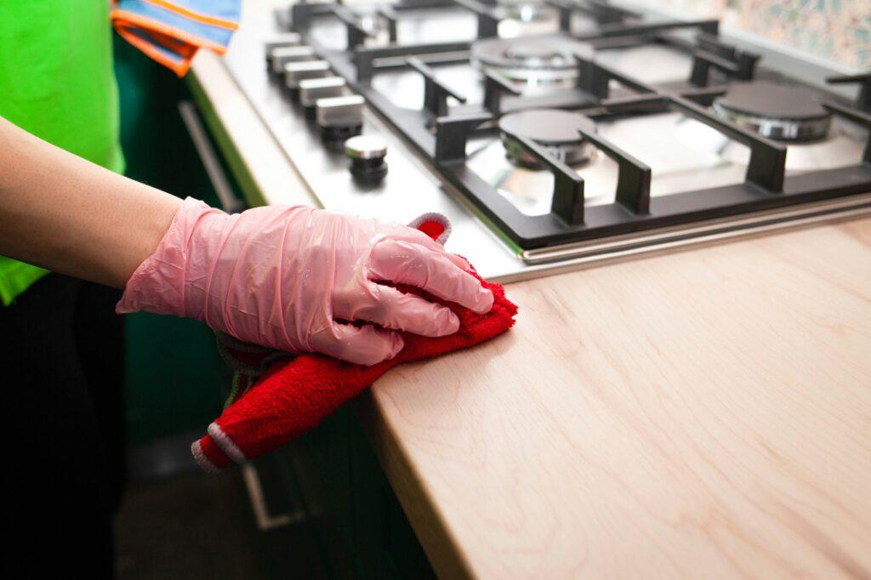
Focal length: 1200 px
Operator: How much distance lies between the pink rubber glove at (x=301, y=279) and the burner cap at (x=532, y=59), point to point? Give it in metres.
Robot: It's about 0.399 metres.
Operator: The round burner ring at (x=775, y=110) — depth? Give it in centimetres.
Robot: It's 85.9 centimetres away.
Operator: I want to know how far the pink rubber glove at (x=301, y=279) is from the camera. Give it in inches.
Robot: That's 25.9 inches.
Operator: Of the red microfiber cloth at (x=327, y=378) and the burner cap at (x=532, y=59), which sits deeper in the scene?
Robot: Farther: the burner cap
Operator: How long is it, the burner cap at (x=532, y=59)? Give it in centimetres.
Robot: I'd guess 9.6 centimetres.
